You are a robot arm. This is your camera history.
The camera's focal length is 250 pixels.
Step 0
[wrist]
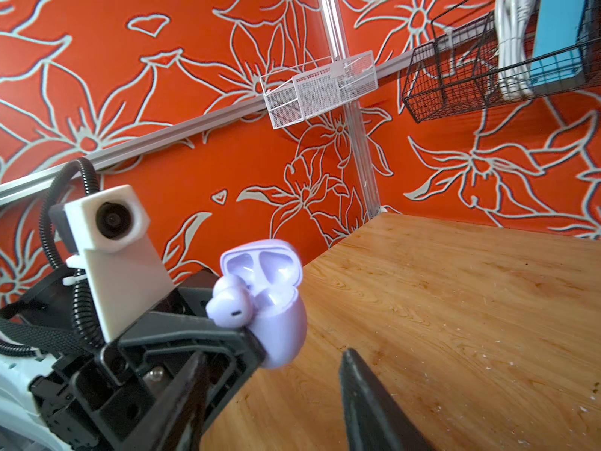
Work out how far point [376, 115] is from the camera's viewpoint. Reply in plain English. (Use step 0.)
Point [376, 115] sits 771 mm from the camera.

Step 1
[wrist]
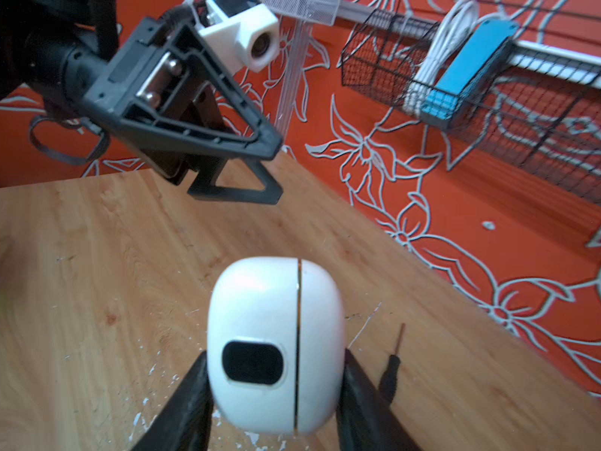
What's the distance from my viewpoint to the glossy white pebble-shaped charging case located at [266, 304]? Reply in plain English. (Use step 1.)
The distance between the lens and the glossy white pebble-shaped charging case located at [266, 304] is 74 mm.

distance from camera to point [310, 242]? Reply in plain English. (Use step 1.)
In camera coordinates, point [310, 242] has a depth of 560 mm.

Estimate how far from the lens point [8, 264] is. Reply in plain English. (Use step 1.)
The camera sees point [8, 264] at a depth of 325 mm.

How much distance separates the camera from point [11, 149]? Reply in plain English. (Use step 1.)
Seen from the camera, point [11, 149] lies at a depth of 428 mm.

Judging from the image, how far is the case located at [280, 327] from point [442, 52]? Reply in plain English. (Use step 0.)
Between the case located at [280, 327] and point [442, 52], the distance is 667 mm.

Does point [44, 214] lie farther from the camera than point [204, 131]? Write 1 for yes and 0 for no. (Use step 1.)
1

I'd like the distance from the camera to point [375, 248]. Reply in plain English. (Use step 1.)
From where the picture was taken, point [375, 248] is about 613 mm away.

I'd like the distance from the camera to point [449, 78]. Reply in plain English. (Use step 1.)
Measured from the camera, point [449, 78] is 420 mm away.

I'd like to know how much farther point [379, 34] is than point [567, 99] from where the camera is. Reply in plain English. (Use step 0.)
The additional distance from the camera to point [379, 34], beyond point [567, 99], is 175 mm.

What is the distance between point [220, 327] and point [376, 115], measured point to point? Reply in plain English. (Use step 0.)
The real-world distance between point [220, 327] and point [376, 115] is approximately 794 mm.

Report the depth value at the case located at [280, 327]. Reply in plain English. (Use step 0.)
The range from the camera to the case located at [280, 327] is 99 mm.

